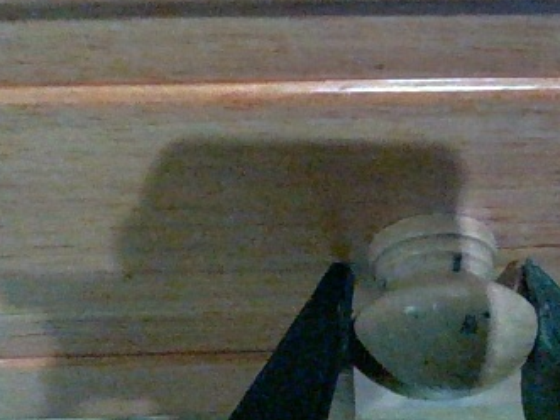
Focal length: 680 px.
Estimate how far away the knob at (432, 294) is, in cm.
8.4
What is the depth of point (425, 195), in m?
0.09
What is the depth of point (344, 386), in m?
0.08
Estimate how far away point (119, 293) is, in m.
0.10
